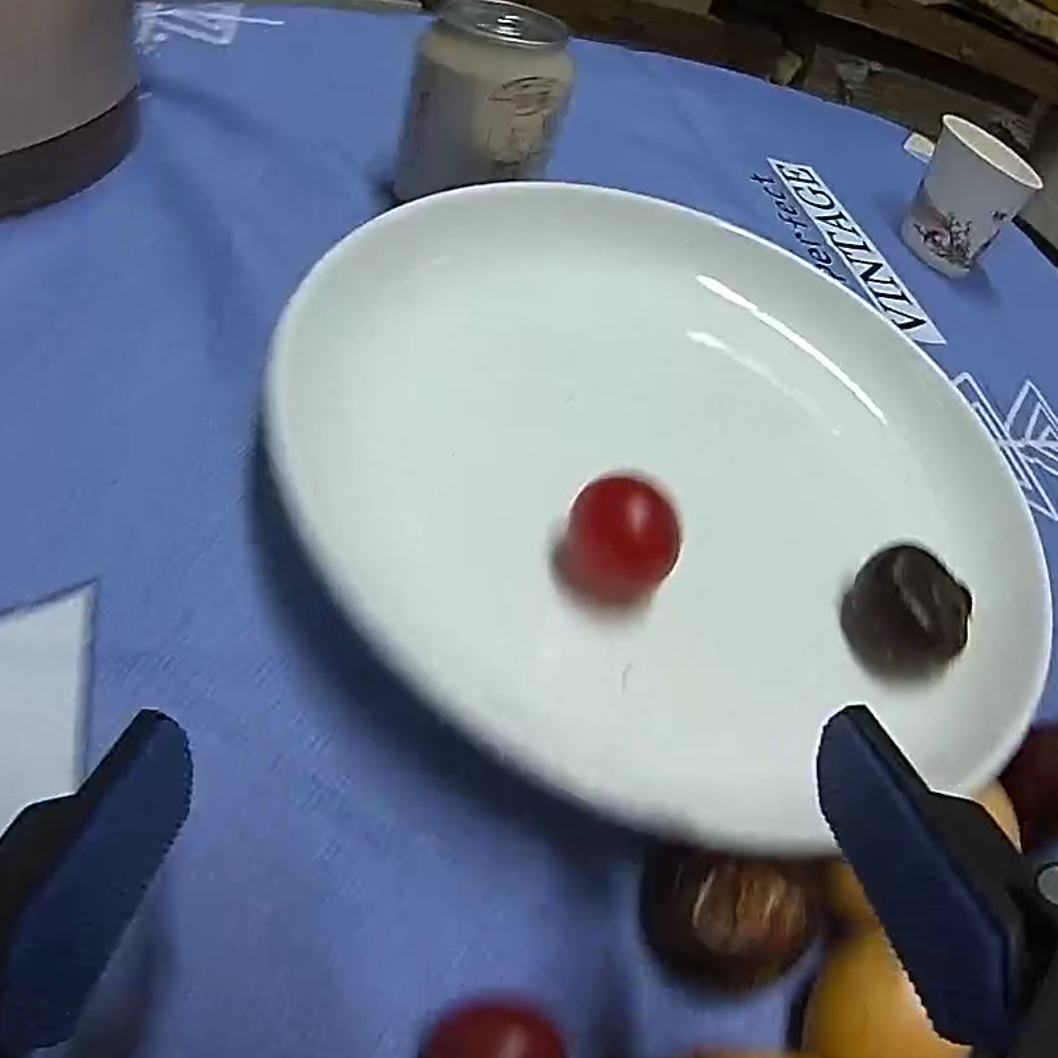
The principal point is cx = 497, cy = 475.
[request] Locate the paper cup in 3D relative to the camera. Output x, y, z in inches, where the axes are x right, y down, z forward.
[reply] 10.8, -7.0, 15.4
